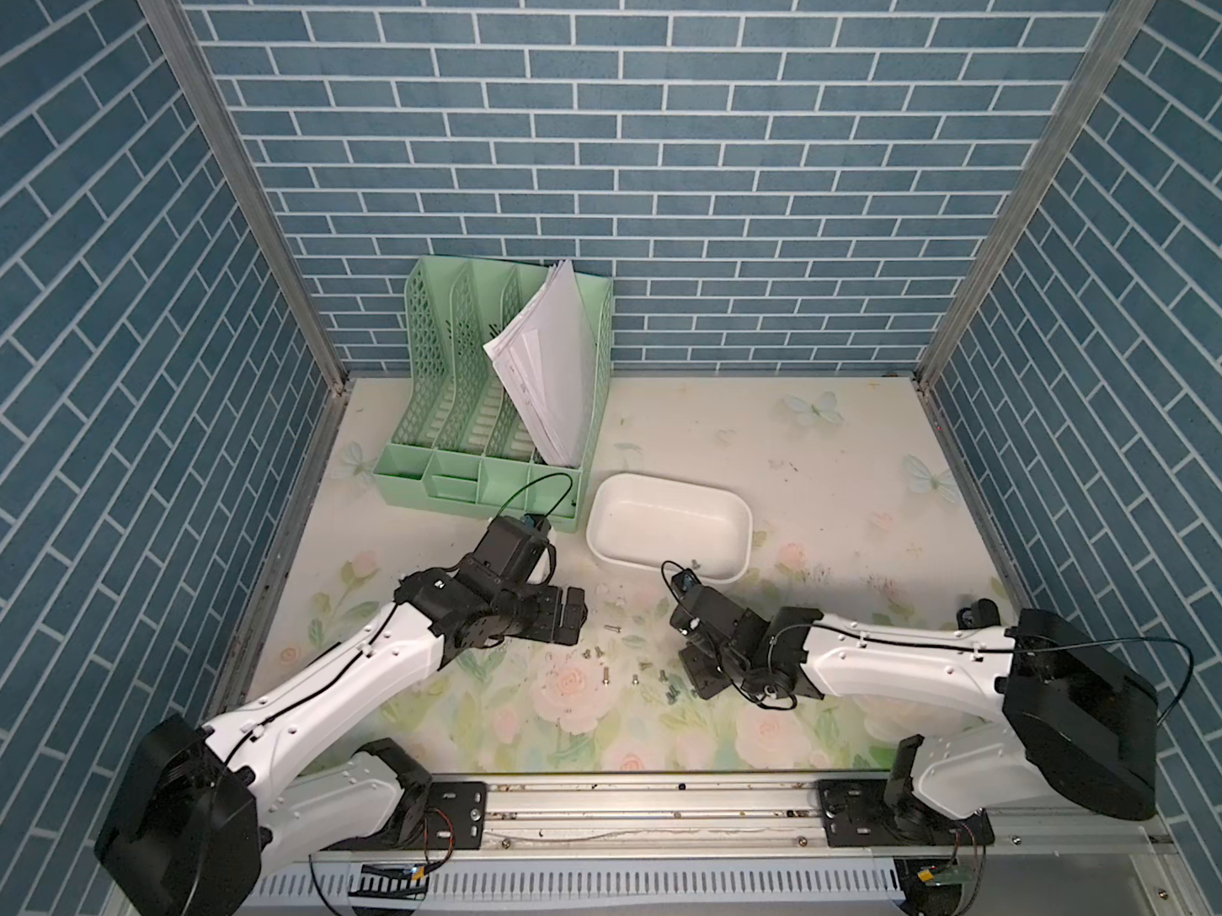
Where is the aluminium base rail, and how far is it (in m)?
(744, 849), 0.734 m
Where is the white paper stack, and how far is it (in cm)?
(543, 357), 92.3 cm
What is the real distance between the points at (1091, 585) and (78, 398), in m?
1.268
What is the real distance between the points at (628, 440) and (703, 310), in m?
0.280
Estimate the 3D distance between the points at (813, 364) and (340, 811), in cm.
107.8
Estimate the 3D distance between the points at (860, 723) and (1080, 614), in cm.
36.1
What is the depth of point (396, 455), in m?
1.031
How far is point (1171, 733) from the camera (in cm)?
73.8
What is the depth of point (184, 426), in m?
0.821
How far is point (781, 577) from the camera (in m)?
0.957
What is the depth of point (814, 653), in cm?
58.5
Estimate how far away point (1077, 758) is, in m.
0.423
